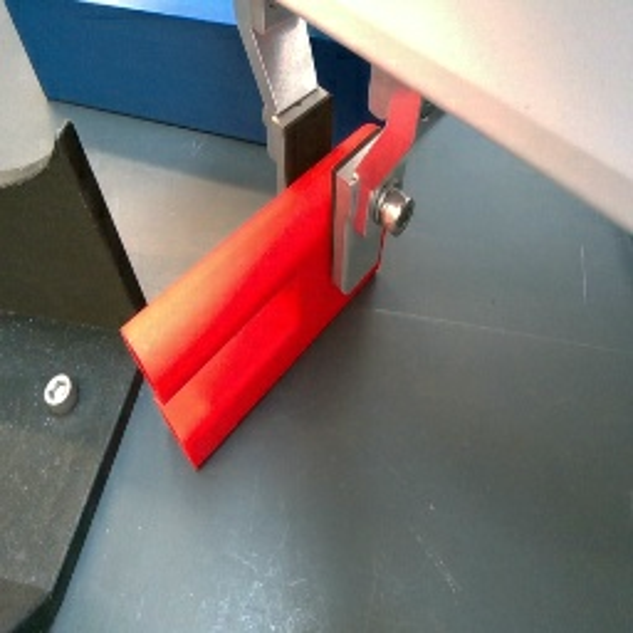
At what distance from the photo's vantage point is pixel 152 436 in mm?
142

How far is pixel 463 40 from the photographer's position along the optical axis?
63 mm

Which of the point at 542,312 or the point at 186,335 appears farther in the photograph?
the point at 542,312

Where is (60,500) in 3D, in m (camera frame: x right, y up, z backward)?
(-0.082, -0.045, -0.125)

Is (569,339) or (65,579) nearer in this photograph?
(65,579)

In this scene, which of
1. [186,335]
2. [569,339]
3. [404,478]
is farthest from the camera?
[569,339]

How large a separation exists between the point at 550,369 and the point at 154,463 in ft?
0.504

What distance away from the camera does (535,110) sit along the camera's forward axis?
0.059 m

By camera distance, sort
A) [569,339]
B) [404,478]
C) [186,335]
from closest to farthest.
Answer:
[186,335] < [404,478] < [569,339]

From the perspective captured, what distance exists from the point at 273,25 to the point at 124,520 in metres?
0.133

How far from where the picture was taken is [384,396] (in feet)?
0.486

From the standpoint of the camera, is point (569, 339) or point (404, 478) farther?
point (569, 339)

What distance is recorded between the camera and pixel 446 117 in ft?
0.768

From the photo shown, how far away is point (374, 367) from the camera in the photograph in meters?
0.154

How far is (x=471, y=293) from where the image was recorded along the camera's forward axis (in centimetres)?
17.1

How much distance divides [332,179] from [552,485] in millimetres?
110

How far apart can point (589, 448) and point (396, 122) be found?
0.112m

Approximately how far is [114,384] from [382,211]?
0.356 feet

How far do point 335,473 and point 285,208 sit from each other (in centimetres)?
7.1

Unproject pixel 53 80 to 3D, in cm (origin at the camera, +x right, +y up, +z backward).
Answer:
(-16.2, 11.2, -24.2)

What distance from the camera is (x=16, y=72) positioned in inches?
10.57

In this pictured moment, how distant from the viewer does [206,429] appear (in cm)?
13.9

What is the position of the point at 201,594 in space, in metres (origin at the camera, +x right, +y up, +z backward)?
(-0.033, -0.064, -0.118)
